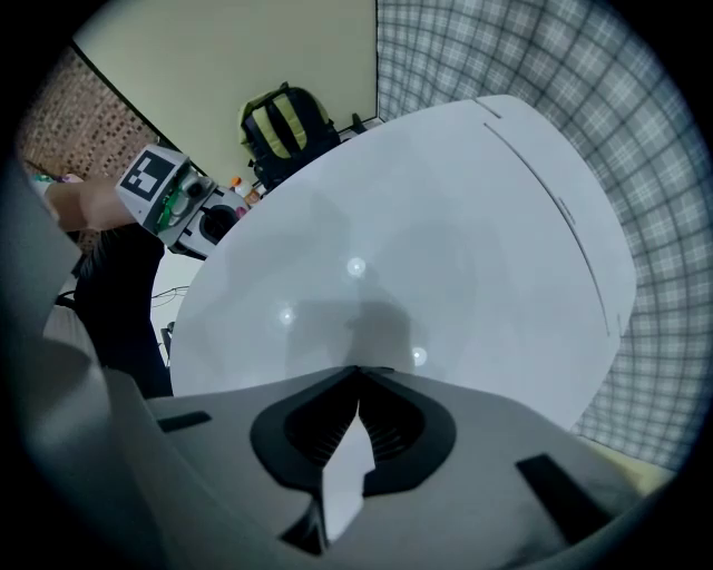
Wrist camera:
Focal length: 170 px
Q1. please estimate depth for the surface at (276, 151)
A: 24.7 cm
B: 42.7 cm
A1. B

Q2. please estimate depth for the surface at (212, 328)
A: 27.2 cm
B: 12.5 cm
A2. B

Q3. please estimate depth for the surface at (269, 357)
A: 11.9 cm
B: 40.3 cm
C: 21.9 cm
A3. A

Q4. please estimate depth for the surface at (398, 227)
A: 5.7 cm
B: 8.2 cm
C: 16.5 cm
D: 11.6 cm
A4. D

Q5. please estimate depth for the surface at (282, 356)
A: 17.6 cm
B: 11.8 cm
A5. B

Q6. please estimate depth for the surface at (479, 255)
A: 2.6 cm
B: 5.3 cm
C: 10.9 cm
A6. C

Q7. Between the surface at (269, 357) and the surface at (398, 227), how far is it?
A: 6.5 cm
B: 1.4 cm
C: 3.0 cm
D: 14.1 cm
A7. D

